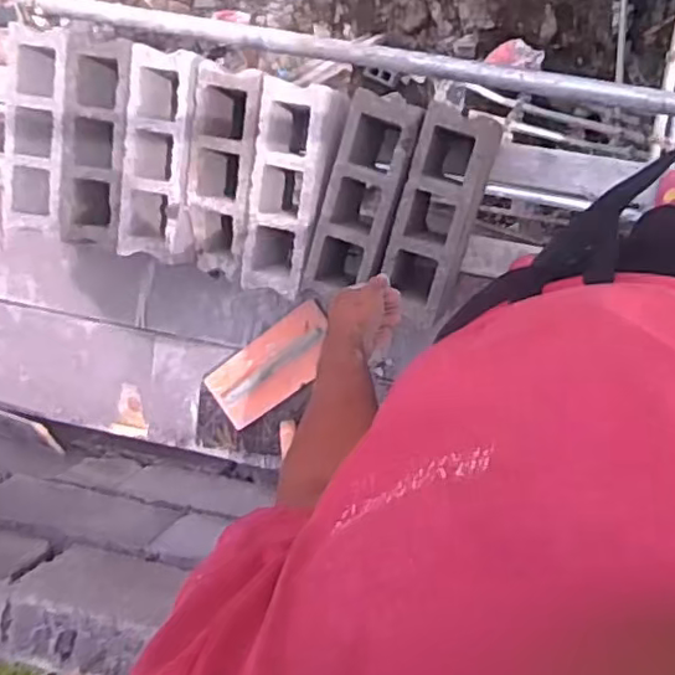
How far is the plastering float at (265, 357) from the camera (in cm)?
164.8
